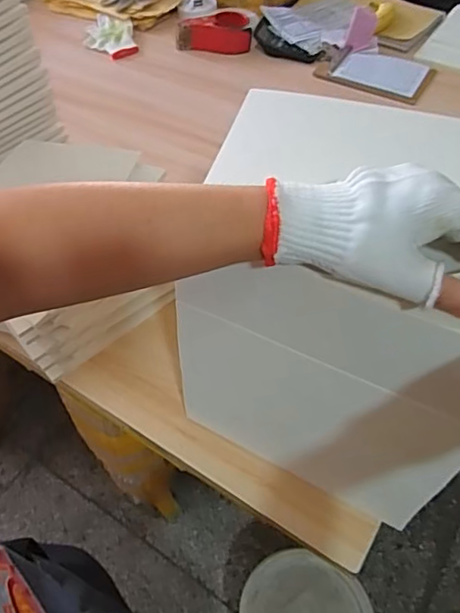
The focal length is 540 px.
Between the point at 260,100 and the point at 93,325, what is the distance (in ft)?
1.099

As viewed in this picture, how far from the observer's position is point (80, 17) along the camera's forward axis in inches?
49.08

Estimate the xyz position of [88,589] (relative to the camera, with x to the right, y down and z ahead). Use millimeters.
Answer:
(-125, 247, 469)

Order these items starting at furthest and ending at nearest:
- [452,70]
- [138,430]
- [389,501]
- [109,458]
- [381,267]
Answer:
[452,70], [109,458], [138,430], [389,501], [381,267]

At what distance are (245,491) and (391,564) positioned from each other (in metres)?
0.871

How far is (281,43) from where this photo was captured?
3.742 feet

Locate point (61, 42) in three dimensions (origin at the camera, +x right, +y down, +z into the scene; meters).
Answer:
(-0.385, -0.598, 1.191)

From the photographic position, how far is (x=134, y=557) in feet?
4.226

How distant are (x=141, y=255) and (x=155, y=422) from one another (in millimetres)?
369

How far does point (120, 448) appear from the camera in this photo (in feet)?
2.976

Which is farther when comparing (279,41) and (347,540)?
(279,41)

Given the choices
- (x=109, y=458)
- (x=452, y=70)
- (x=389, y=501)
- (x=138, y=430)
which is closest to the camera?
(x=389, y=501)

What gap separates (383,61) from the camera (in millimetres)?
1126

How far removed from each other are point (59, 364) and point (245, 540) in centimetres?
84.6

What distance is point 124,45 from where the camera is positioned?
3.815 feet

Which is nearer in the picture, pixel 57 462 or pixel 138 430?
pixel 138 430

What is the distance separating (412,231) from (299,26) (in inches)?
39.97

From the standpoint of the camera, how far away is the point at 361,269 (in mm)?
322

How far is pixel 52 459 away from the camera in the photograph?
55.77 inches

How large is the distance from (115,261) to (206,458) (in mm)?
368

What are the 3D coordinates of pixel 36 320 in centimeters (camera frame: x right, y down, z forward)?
(-21.4, 1.6, 58.3)

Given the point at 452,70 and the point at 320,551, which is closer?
the point at 320,551

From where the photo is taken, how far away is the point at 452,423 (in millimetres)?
407
